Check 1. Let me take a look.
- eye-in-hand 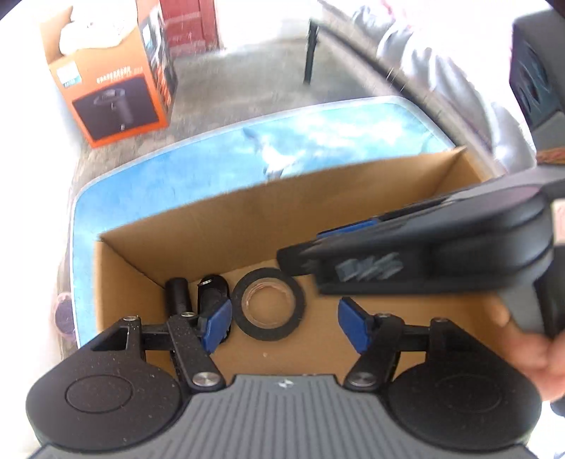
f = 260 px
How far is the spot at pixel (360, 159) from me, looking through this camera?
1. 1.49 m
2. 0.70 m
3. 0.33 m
3. 0.33 m
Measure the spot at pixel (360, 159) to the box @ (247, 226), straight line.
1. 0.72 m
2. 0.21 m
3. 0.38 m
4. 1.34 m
2. 0.21 m
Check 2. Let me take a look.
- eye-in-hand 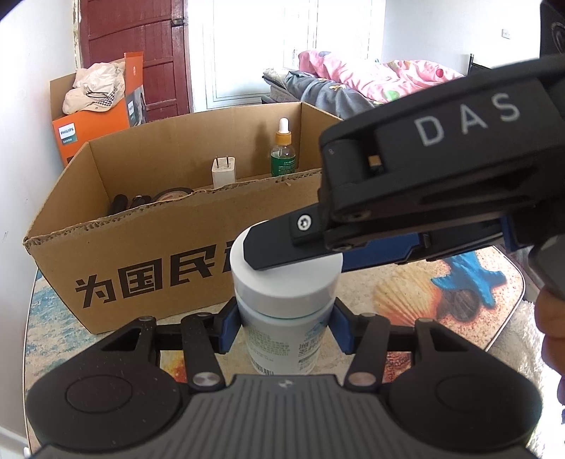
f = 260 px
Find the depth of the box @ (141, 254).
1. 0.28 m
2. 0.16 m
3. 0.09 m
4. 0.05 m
2. 0.16 m
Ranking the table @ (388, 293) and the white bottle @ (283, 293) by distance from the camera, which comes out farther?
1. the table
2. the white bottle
1. the table
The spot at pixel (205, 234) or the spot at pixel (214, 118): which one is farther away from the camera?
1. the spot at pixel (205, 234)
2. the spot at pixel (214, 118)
2. the spot at pixel (214, 118)
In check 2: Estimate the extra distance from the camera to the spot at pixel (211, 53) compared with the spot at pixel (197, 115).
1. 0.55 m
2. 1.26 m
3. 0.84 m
2. 1.26 m
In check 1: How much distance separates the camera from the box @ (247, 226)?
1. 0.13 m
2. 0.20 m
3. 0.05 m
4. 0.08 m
2. 0.20 m
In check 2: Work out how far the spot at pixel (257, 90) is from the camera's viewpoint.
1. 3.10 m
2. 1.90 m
2. 1.90 m
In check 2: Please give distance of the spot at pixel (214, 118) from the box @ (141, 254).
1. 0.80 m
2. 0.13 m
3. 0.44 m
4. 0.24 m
4. 0.24 m
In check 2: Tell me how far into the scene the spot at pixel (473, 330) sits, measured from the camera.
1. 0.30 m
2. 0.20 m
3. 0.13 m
2. 0.20 m
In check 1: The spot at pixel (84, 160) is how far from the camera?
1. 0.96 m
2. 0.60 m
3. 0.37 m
1. 0.96 m
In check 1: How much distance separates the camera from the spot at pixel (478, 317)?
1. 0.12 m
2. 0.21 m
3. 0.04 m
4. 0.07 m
2. 0.21 m
